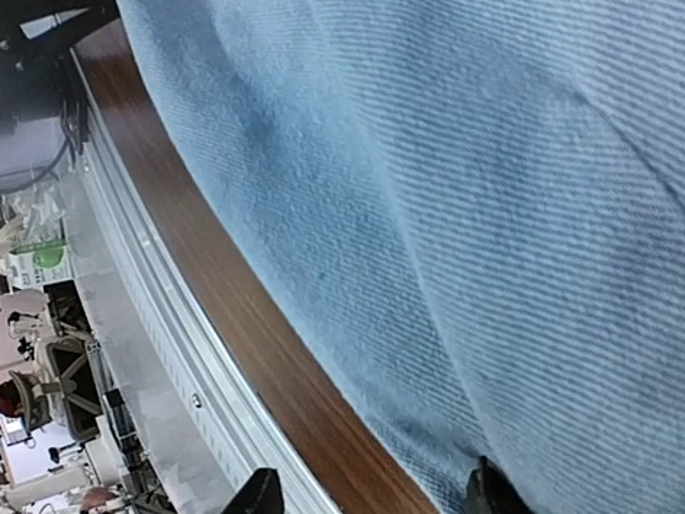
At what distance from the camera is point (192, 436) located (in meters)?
0.370

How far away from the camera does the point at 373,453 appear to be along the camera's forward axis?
0.533ft

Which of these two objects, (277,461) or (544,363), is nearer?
(544,363)

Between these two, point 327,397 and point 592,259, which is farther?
point 327,397

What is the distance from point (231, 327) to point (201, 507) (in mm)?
339

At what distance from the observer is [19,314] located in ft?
10.957

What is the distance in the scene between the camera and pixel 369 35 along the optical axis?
9.5 centimetres

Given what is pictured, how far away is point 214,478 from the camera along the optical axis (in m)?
0.357

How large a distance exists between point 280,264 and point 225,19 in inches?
3.25

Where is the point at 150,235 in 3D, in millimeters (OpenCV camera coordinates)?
(-128, -13, 312)

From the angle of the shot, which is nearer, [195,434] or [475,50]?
[475,50]

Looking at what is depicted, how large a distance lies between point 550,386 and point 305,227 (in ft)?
0.253

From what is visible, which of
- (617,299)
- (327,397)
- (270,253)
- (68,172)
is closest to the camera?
(617,299)

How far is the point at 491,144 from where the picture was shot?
8.2 centimetres

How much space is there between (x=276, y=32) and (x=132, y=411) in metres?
0.686

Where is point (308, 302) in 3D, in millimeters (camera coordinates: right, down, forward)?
(-9, 12, 133)

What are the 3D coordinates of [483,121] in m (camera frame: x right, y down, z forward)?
(0.025, -0.024, 0.083)

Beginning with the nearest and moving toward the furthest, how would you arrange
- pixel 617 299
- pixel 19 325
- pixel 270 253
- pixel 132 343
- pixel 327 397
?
pixel 617 299 → pixel 270 253 → pixel 327 397 → pixel 132 343 → pixel 19 325

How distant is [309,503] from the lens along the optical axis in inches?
8.71

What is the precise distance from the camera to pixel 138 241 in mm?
345

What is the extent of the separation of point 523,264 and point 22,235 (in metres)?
0.984

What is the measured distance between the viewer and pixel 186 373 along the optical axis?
31.6 cm

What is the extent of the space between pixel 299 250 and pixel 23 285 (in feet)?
3.046
